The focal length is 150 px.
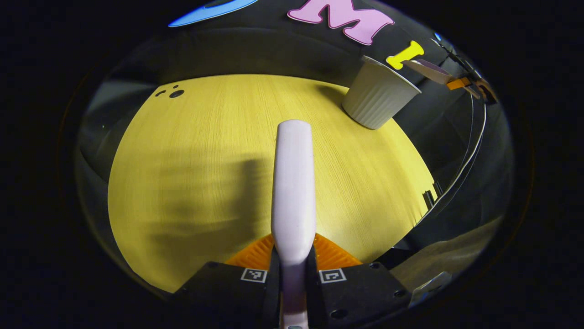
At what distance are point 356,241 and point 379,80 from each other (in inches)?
17.66

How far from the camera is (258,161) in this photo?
0.262 m

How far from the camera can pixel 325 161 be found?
0.306 metres

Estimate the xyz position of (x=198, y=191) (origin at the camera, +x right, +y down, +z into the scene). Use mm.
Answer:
(-155, 48, 203)

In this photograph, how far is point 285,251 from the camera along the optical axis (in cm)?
9.5

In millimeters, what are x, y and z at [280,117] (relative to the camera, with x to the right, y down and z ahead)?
(-28, -135, 339)

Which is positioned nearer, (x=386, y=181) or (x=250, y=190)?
(x=250, y=190)

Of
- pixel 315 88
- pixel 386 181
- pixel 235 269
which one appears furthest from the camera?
pixel 315 88

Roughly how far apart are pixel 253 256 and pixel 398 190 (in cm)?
41.1

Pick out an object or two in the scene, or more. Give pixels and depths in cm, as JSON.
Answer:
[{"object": "small broom", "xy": [294, 183], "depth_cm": 11.9}, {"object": "yellow wood-grain desktop", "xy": [191, 173], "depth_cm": 21.4}, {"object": "ribbed pale garbage bin", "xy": [377, 93], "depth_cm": 31.4}]

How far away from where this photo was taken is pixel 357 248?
218mm

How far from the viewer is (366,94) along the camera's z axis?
342 mm

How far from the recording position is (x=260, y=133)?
0.298 meters

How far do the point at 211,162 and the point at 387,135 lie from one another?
57.8 centimetres

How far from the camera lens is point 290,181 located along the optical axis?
4.73 inches

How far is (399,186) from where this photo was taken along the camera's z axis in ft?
1.112

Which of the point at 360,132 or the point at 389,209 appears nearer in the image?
the point at 389,209

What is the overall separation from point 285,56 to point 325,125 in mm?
328
